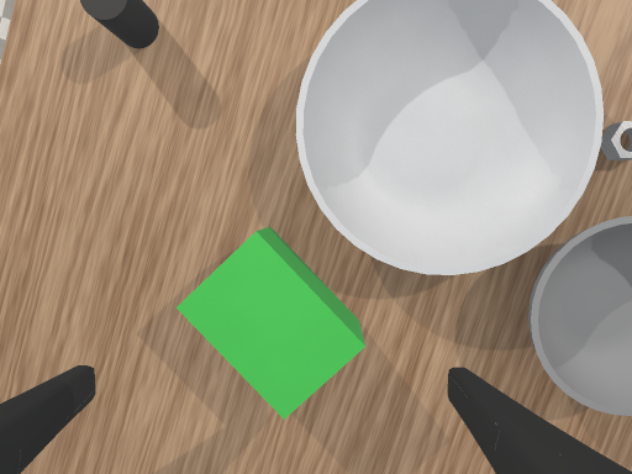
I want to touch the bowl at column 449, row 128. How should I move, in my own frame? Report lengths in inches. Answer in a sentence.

The fingertips will meet the bowl at column 449, row 128 after a gripper-frame move of 3.0 inches to the right, 3.3 inches up and 2.9 inches forward.

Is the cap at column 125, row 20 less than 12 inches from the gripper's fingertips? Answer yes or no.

Yes.

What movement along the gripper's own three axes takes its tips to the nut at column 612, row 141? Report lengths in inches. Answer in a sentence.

Using the gripper's own axes, the move from the fingertips to the nut at column 612, row 141 is 5.7 inches to the right, 3.1 inches up and 2.6 inches forward.

